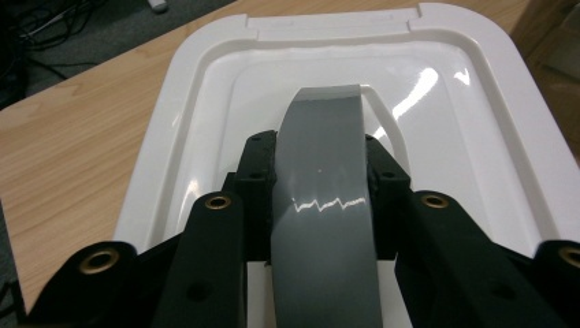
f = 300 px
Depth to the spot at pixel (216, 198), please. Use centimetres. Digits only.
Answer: 7.8
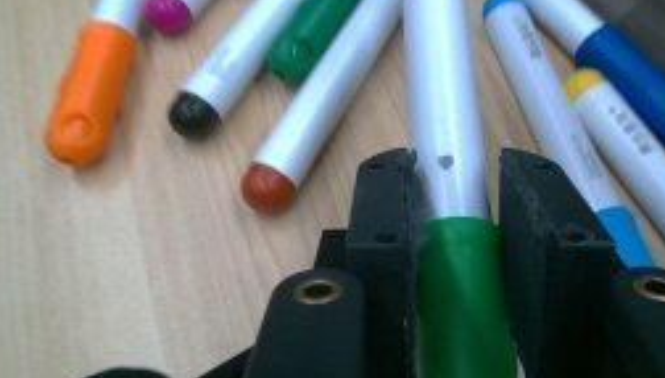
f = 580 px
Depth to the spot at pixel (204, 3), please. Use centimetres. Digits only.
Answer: 20.7
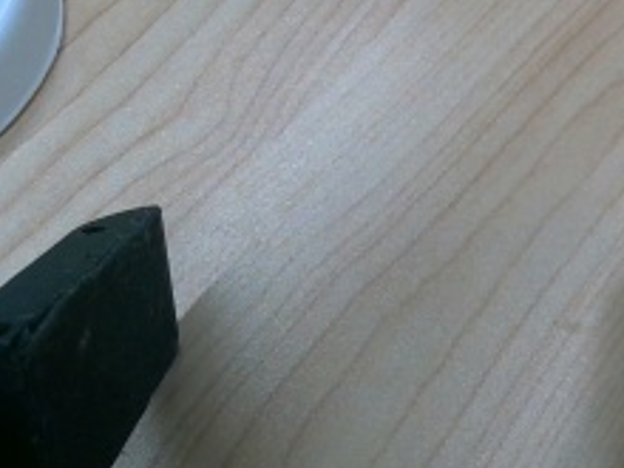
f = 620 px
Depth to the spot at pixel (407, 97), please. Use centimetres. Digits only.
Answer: 11.9
